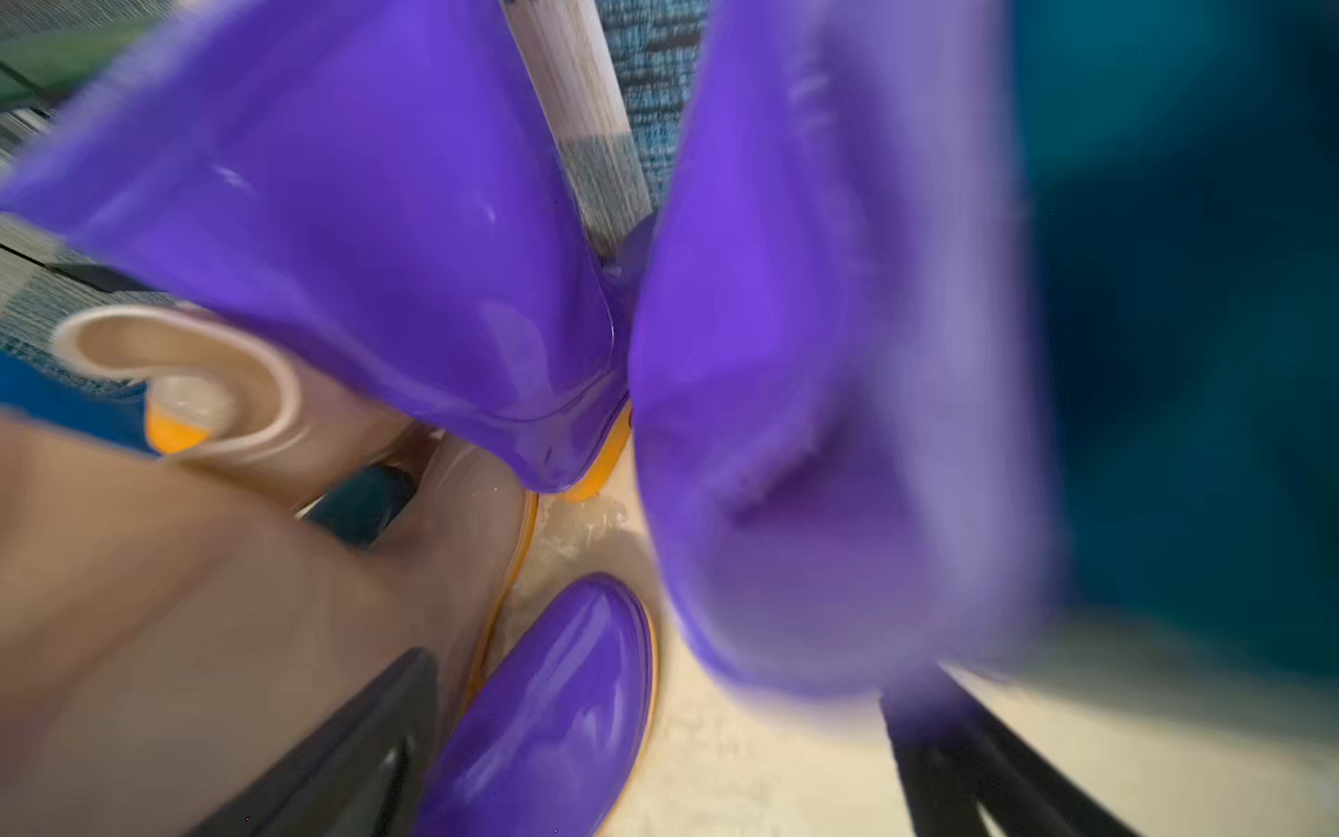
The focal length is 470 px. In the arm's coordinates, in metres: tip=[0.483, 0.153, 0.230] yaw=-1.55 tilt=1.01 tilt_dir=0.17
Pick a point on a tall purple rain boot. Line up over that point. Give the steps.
Tall purple rain boot: at (532, 771)
Where the gripper would land: (747, 702)
Error right in the image ≈ -0.104 m
Error up in the image ≈ -0.030 m
Image right, in the arm's axes = (cos(yaw), sin(yaw)) = (cos(-1.55), sin(-1.55)) = (0.021, -1.000)
Image up, in the arm's axes = (-sin(yaw), cos(yaw)) = (1.000, 0.021)
Move = error right * image right + error up * image up = -0.104 * (0.021, -1.000) + (-0.030) * (1.000, 0.021) = (-0.032, 0.103) m
Goal = tip + move = (0.483, 0.153) + (-0.032, 0.103) = (0.451, 0.256) m
Length of the move = sqrt((-0.032)^2 + 0.103^2) = 0.108 m
Already lined up (within 0.02 m)? 0.108 >= 0.02, so no
